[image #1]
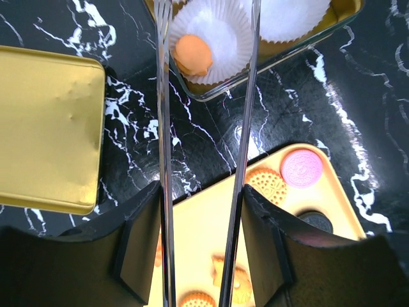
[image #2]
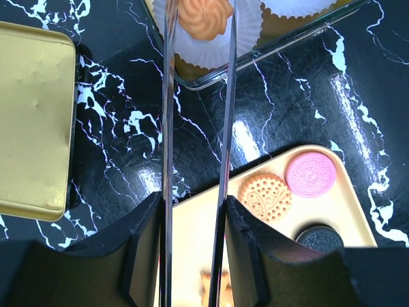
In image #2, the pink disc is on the right.
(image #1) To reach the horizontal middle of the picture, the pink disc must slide left.
